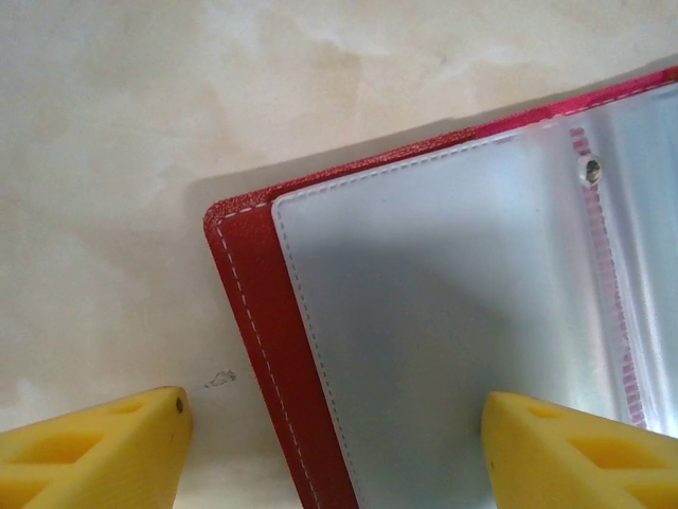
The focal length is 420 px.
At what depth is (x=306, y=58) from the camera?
3.42 inches

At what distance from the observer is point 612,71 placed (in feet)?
0.29

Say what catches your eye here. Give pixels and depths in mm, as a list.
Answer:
- pale marbled tabletop (127,160): 88 mm

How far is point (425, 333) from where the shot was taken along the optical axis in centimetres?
9.2

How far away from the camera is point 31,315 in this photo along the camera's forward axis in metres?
0.09

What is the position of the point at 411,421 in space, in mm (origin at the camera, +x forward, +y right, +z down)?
(95, 18, 37)

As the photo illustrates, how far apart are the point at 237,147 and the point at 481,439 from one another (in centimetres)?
8.6

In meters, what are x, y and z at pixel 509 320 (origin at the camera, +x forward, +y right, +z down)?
(0.094, 0.040, 0.014)

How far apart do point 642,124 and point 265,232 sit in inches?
3.39

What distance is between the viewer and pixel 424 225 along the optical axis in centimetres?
9.2

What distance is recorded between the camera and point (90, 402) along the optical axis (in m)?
0.09

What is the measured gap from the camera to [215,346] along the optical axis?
94mm

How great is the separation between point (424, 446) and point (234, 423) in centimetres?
4.4

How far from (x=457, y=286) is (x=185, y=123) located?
6.8 cm

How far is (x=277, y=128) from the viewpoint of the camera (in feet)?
0.29
